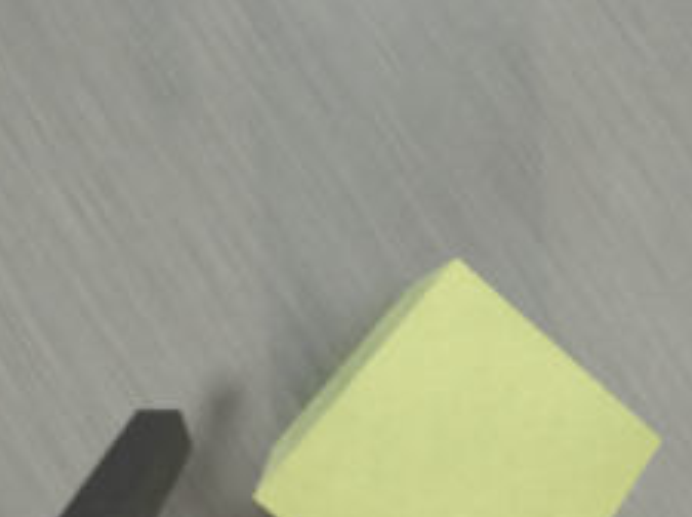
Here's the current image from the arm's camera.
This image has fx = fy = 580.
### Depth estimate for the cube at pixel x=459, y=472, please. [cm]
Its depth is about 9cm.

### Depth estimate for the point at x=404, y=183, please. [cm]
Its depth is about 15cm.

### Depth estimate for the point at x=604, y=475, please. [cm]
Its depth is about 9cm.

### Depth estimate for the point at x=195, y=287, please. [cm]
Its depth is about 14cm.

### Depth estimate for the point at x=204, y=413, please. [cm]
Its depth is about 14cm.

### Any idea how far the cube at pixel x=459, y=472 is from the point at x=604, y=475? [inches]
The distance is about 1in.

